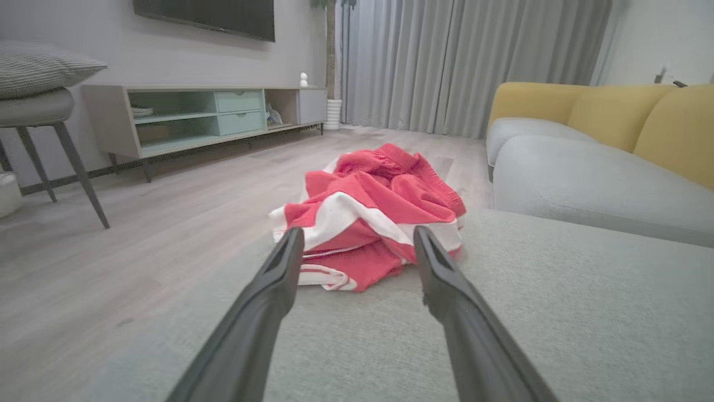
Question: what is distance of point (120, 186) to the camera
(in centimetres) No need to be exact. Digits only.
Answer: 145

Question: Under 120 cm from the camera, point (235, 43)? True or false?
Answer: false

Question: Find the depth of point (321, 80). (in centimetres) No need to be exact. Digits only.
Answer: 344

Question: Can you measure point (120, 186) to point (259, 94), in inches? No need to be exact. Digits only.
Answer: 45

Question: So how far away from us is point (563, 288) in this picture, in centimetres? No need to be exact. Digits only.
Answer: 26

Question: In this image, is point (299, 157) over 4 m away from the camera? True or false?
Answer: false

